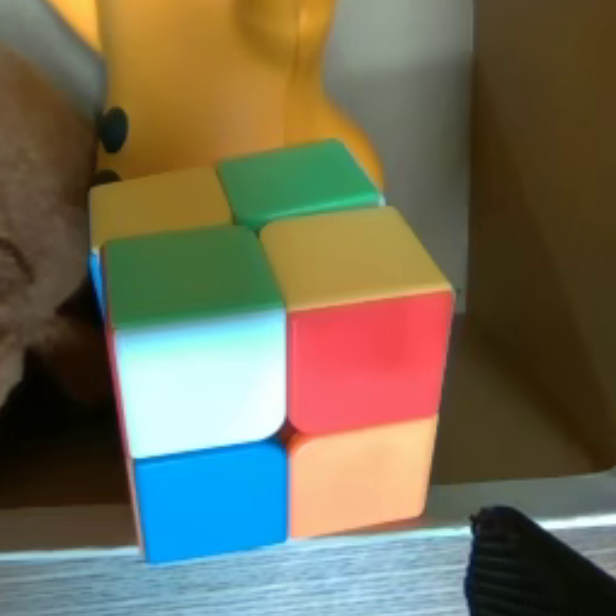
Question: From this photo, how wide is the multicolour cube, in inches?
Answer: 2in

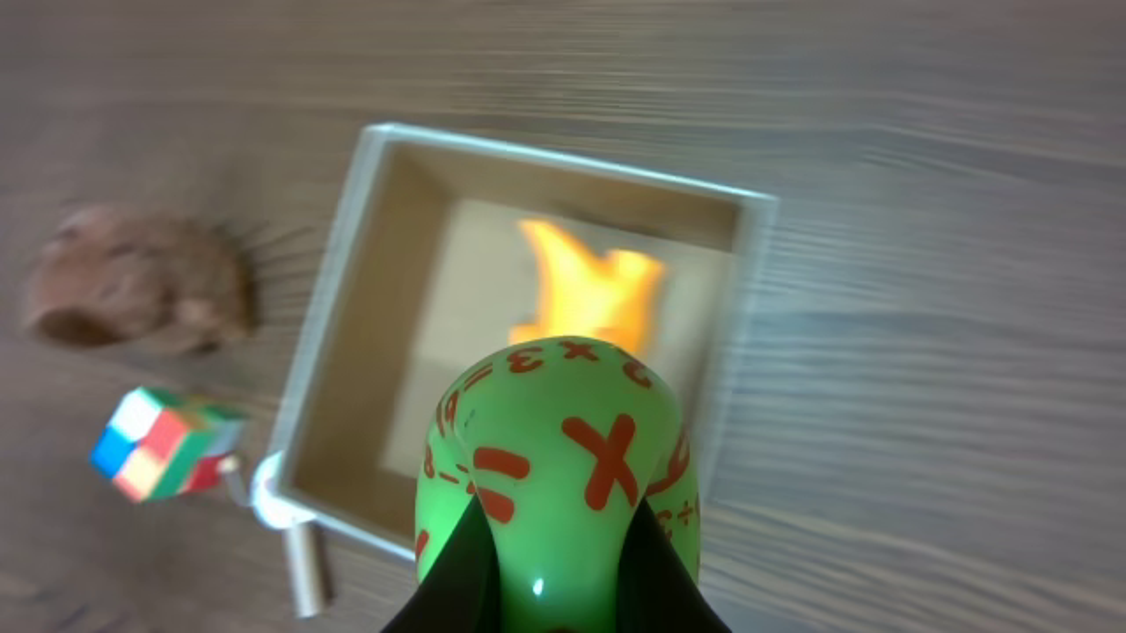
Question: From this photo, how wide is the brown plush, in inches?
Answer: 3in

